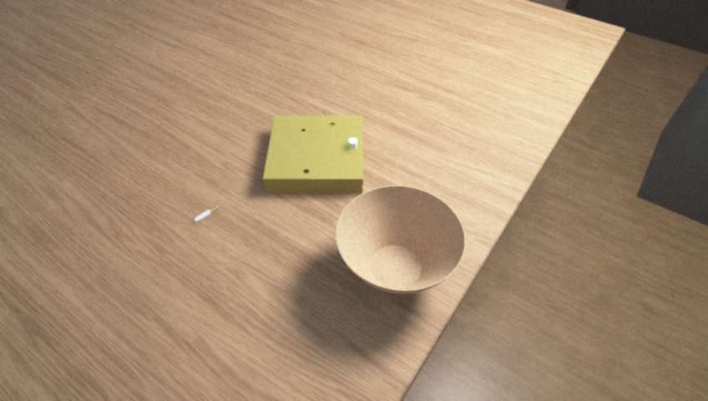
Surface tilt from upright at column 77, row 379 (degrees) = 90
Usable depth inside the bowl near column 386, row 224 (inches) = 2.6
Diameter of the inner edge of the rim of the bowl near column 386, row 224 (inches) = 5.4
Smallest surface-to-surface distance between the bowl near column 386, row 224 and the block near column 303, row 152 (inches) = 2.6
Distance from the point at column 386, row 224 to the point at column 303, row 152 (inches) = 6.6
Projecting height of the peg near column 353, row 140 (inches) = 0.4
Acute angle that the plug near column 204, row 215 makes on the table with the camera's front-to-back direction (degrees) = 47
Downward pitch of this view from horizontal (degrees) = 50
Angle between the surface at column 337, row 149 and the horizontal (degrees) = 0
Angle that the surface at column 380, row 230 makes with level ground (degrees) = 54
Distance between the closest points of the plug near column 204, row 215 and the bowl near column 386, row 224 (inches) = 7.4
